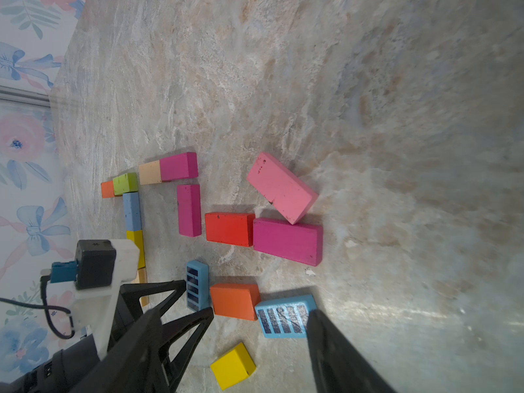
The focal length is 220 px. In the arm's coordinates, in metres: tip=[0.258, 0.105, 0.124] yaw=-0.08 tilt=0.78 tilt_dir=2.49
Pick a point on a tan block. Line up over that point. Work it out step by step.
Tan block: at (149, 172)
Going straight down, the gripper lands at: (325, 255)
Offset right in the image ≈ -0.250 m
Offset up in the image ≈ 0.066 m
Image right, in the arm's axes = (cos(yaw), sin(yaw)) = (cos(-0.08), sin(-0.08)) = (0.997, -0.080)
Image up, in the arm's axes = (-sin(yaw), cos(yaw)) = (0.080, 0.997)
Move = offset right × image right + offset up × image up = -0.250 × (0.997, -0.080) + 0.066 × (0.080, 0.997) = (-0.244, 0.086) m
Goal = tip + move = (0.258, 0.105) + (-0.244, 0.086) = (0.014, 0.191) m
Distance to move = √((-0.244)² + 0.086²) = 0.259 m
Lined up already (within 0.02 m)? 0.259 ≥ 0.02, so no
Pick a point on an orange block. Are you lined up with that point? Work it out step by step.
Orange block: at (107, 189)
Going straight down, the gripper lands at: (325, 255)
Offset right in the image ≈ -0.407 m
Offset up in the image ≈ 0.039 m
Image right, in the arm's axes = (cos(yaw), sin(yaw)) = (cos(-0.08), sin(-0.08)) = (0.997, -0.080)
Image up, in the arm's axes = (-sin(yaw), cos(yaw)) = (0.080, 0.997)
Move = offset right × image right + offset up × image up = -0.407 × (0.997, -0.080) + 0.039 × (0.080, 0.997) = (-0.403, 0.071) m
Goal = tip + move = (0.258, 0.105) + (-0.403, 0.071) = (-0.145, 0.176) m
Distance to move = √((-0.403)² + 0.071²) = 0.409 m
Lined up (within 0.02 m)? 0.409 ≥ 0.02, so no
